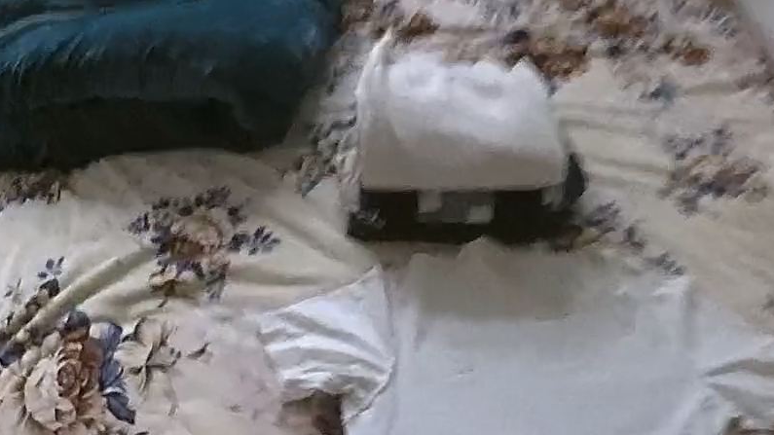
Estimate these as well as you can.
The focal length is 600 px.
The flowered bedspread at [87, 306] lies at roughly 91.8 centimeters from the camera.
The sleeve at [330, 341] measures 16.2 centimeters across.
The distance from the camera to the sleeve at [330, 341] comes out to 80.1 centimeters.
